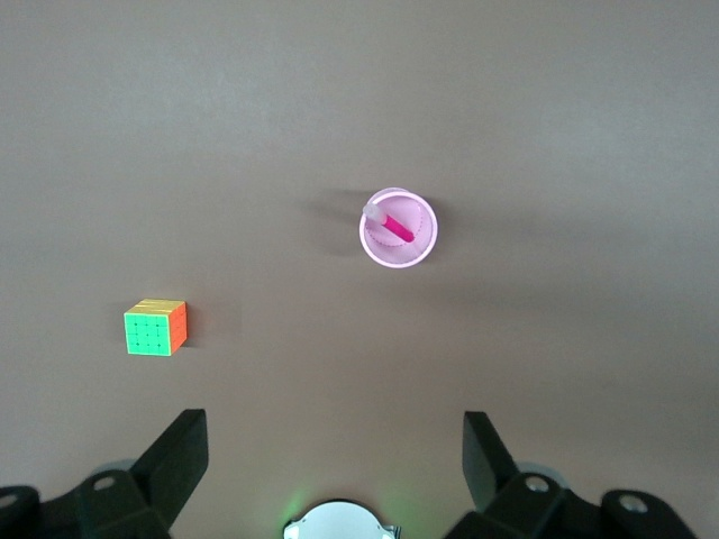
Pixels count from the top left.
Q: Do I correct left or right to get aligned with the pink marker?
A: right
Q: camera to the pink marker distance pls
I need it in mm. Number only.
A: 486
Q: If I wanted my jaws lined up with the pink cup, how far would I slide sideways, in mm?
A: 44 to the right
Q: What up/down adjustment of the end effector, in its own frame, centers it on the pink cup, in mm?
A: 58 up
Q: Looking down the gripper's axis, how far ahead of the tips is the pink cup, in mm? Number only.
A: 422
